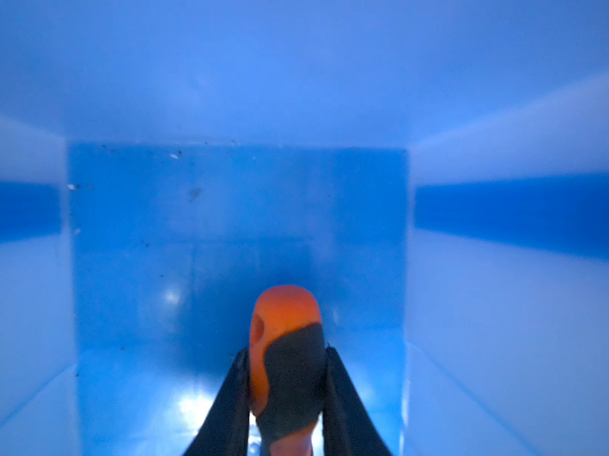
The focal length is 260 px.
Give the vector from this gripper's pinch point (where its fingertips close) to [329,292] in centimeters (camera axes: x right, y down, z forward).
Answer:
(1.7, -2.4, 1.0)

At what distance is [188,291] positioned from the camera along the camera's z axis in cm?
9.5

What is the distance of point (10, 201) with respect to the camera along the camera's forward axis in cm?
6.4

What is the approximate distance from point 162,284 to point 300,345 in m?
0.057

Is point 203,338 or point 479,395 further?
point 203,338

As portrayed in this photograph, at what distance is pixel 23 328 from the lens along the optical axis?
0.069m

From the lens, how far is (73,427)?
88 mm

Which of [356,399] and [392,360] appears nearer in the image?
[356,399]

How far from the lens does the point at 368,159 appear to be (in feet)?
0.331

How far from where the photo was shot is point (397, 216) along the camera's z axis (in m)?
0.105

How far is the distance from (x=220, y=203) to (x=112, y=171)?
0.125ft

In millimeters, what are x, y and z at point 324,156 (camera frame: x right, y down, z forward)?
(7, -26, 98)

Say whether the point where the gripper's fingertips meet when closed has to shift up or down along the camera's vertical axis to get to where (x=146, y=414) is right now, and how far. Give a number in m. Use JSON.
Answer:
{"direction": "down", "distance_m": 0.019}

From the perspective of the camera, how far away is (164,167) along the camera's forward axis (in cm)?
8.8

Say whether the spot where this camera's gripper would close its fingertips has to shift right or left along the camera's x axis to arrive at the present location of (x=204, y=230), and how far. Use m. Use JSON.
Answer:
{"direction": "left", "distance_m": 0.030}

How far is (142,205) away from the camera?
0.288 ft

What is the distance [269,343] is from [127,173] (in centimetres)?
7.2

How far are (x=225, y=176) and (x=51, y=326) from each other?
0.073m

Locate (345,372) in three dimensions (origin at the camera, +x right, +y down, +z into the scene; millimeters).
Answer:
(11, 37, 73)

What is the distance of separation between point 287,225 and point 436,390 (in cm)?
7.4

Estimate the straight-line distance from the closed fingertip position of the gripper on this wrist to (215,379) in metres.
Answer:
0.029

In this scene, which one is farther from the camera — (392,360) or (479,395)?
(392,360)

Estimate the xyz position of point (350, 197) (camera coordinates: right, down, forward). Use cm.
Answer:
(1.8, -1.2, 10.2)

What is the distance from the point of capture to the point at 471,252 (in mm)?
76
